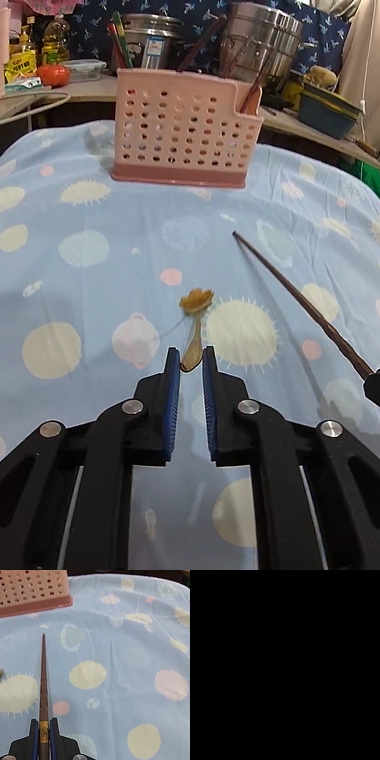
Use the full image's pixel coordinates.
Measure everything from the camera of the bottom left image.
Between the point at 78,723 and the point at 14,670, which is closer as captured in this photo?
the point at 78,723

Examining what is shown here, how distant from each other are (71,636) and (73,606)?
0.113 m

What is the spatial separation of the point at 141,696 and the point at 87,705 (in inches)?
2.44

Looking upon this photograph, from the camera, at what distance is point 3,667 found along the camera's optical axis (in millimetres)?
239

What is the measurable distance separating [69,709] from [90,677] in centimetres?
5.2

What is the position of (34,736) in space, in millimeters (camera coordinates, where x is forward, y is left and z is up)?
(90, 32, -40)

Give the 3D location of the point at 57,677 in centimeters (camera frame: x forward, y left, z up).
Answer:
(22.5, 4.7, -1.6)

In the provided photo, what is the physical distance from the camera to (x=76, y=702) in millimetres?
196

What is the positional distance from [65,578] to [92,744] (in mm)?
306

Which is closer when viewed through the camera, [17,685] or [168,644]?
[17,685]

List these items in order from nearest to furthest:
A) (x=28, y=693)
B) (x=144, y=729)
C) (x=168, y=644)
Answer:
1. (x=144, y=729)
2. (x=28, y=693)
3. (x=168, y=644)

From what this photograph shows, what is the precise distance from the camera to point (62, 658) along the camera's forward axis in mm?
249

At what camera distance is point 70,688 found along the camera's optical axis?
211mm

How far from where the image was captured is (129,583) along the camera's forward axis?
0.410 metres

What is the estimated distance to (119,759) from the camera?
0.151 m

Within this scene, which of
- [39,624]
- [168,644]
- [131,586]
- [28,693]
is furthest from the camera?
[131,586]

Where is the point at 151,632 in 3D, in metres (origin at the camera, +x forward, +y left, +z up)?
(0.276, -0.093, 0.052)

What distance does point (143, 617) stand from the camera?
31.8 cm

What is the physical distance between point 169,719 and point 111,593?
312mm

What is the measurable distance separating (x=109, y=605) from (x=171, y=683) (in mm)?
216

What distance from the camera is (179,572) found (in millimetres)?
729

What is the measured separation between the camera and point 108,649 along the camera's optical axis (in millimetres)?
260

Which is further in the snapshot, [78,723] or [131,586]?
[131,586]
